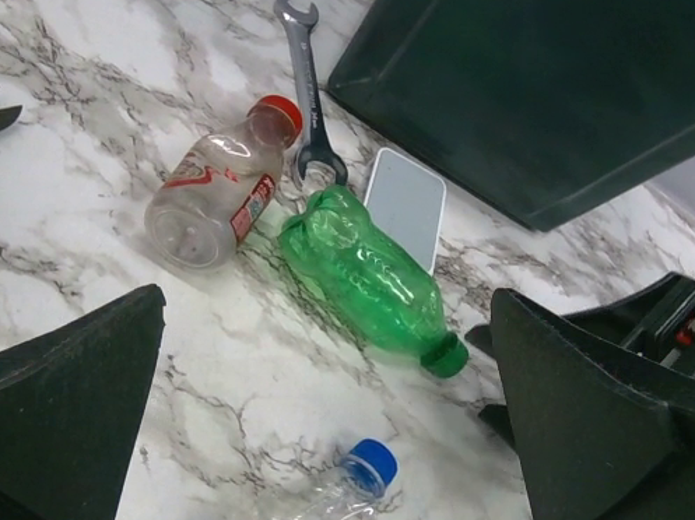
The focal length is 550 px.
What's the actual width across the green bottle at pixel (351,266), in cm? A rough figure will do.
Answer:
6 cm
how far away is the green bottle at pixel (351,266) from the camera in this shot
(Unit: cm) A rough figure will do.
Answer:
35 cm
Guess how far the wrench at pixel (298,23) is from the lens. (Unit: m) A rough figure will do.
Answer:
0.51 m
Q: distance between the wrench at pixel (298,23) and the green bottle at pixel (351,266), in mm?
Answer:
274 mm
